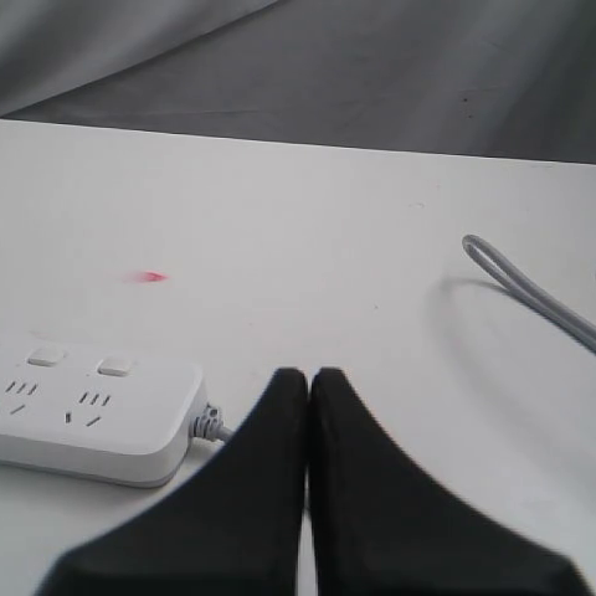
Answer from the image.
| the switch at pixel (44,356) offset from the fingertips along pointing direction (centimetres) | 21.3 |
| fingertips to the power strip (centimetres) | 23.1 |
| sideways move to the switch at pixel (44,356) (centimetres; positive means right) | -14.5 |
